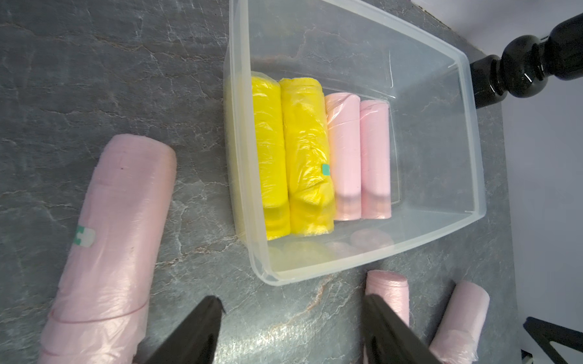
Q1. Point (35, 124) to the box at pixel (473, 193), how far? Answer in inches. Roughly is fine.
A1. I'd say 17 inches.

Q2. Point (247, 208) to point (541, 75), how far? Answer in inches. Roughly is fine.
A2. I'd say 22 inches.

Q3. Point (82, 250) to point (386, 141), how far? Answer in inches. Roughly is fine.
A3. I'd say 11 inches.

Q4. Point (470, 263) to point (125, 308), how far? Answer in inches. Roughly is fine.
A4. I'd say 22 inches.

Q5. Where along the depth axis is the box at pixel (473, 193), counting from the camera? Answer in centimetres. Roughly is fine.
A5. The camera is 28 centimetres from the box at pixel (473, 193).

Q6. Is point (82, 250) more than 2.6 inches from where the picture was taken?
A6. Yes

